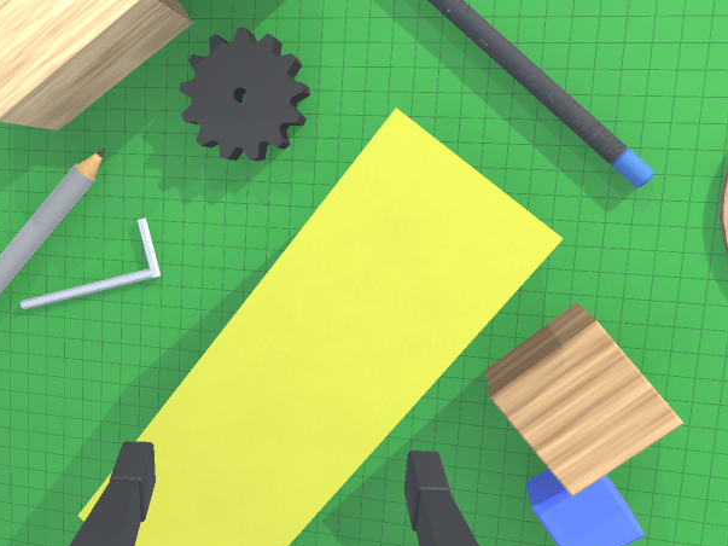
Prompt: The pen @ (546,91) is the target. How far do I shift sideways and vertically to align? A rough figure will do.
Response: 4 inches right / 3 inches up

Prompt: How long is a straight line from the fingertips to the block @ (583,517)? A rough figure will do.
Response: approx. 5 inches

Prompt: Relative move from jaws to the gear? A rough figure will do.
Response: 1 inch left / 3 inches up / 6 inches forward

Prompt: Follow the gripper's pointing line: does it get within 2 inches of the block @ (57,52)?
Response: no

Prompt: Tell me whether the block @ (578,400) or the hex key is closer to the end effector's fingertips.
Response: the block

